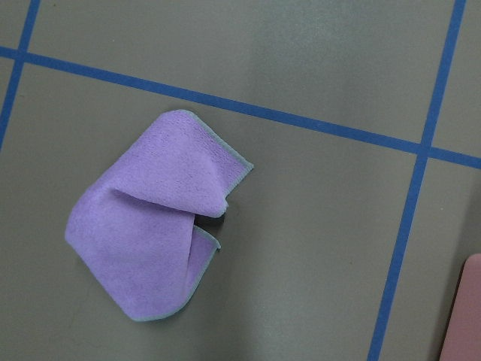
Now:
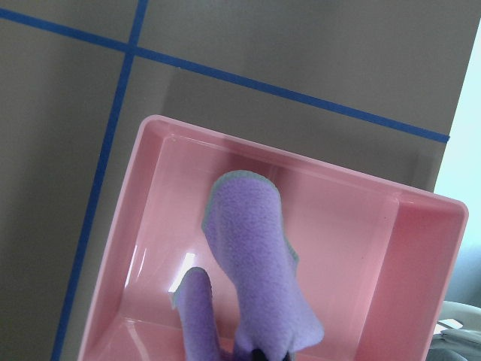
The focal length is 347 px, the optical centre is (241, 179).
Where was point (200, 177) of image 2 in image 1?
out of view
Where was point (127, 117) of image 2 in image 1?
[420, 233]
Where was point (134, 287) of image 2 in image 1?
out of view
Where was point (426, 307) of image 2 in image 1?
out of view
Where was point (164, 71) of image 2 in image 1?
[465, 175]
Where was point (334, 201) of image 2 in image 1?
out of view
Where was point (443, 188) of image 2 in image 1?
out of view
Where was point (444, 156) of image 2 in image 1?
out of view
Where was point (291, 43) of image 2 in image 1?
out of view
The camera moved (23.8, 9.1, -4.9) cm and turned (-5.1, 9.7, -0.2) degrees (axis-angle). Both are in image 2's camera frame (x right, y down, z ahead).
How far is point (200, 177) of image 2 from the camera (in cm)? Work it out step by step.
Same point in image 1: out of view, so can't triangulate
Depth by eye ~ 40.6 cm
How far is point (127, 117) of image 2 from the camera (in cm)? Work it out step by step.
Same point in image 1: (420, 233)
Lens distortion: small
Corrected for the turn = (420, 233) rotated by (5.1, -9.7, 0.2) degrees = (350, 200)
Shift in x = 350 - 127 = 223 px
Pixels from centre = 350 - 241 = 109 px
Depth = (focal length * move right - pixels from centre * move ahead) / shift = (347 * 23.8 - 109 * (-4.9)) / 223 = (8258.6 - (-534.1)) / 223 = 8792.7 / 223 = 39.4 cm
